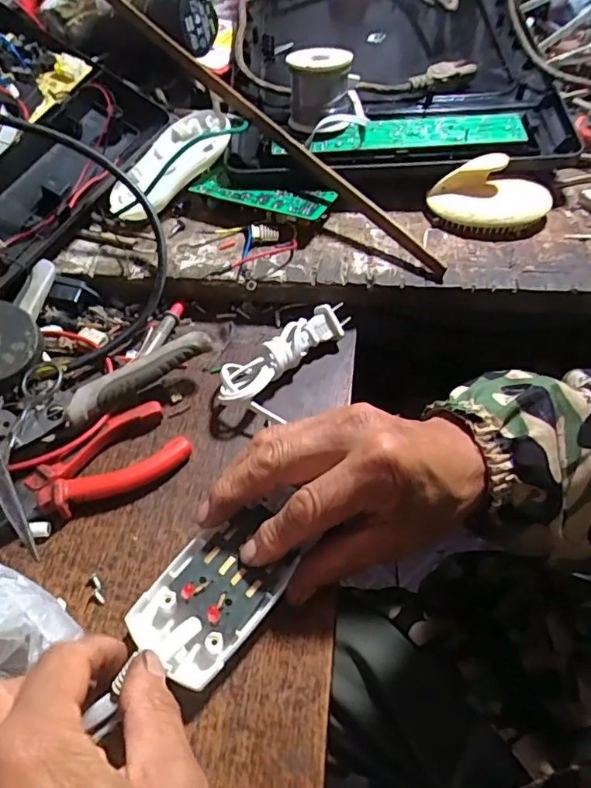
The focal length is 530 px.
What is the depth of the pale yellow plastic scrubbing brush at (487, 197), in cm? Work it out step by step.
Edge pixels: (425, 197), (553, 197)
Actual size parallel to the image plane: about 9.8 cm
Apparent size = 553 - 425 = 128 px
Depth = focal length * actual size / apparent size = 530 * 9.8 / 128 = 40.6 cm
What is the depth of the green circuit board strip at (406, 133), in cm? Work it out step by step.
Edge pixels: (311, 142), (524, 128)
Actual size parallel to the image plane: about 18.0 cm
Apparent size = sqrt((524 - 311)^2 + (142 - 128)^2) = 213 px
Depth = focal length * actual size / apparent size = 530 * 18.0 / 213 = 44.8 cm
